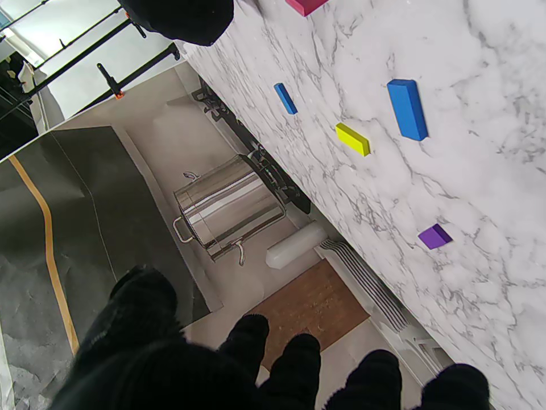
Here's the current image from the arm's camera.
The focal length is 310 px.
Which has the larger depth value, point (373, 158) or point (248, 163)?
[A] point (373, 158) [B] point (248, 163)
[B]
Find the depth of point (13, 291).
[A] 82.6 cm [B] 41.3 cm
[A]
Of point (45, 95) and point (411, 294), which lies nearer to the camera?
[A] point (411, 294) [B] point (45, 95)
[A]
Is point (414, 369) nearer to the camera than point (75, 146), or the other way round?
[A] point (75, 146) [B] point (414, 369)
[B]
